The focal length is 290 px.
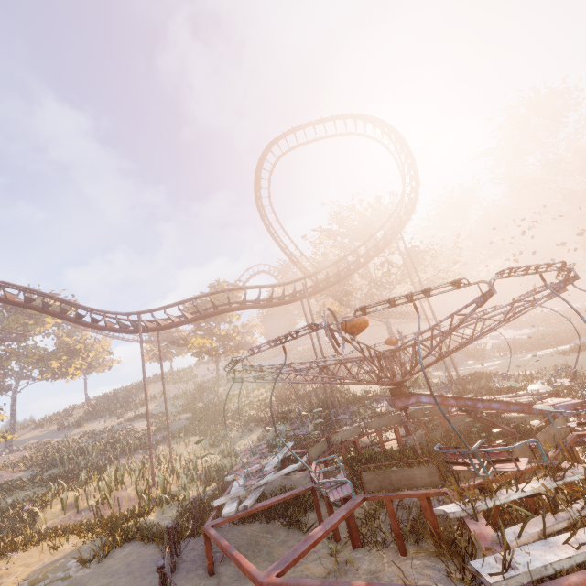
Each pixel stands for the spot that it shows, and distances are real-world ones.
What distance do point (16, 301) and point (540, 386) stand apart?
2406cm

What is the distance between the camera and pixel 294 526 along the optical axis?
7.77 m

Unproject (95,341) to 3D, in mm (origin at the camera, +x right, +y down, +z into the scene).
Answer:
(-36576, 8911, 54312)

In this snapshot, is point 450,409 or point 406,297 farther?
point 450,409

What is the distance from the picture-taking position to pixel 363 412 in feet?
63.5

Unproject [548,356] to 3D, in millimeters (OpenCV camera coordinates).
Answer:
(18192, 4524, 20828)

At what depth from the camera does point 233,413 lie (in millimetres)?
30703

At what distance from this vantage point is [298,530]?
25.7 feet

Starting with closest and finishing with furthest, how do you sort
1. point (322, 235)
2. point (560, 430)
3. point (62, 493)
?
point (560, 430) < point (62, 493) < point (322, 235)

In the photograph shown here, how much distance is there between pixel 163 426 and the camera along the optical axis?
32.3 meters

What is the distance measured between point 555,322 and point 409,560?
1875 inches

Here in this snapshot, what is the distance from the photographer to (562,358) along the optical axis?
18844 millimetres

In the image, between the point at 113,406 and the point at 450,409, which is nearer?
the point at 450,409

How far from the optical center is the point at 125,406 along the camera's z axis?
151 ft

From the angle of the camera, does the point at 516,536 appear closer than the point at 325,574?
Yes

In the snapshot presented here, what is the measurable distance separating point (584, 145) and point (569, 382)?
65.0 meters

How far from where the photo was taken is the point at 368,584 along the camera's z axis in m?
3.48

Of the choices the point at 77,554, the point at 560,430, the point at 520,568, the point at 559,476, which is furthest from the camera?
the point at 77,554

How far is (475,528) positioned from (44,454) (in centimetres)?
4010

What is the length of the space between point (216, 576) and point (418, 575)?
14.1ft

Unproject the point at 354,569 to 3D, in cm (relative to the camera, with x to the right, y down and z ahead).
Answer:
(116, 520, 552)

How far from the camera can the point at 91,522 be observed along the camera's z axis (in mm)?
11617

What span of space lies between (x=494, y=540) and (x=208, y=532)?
5395 mm
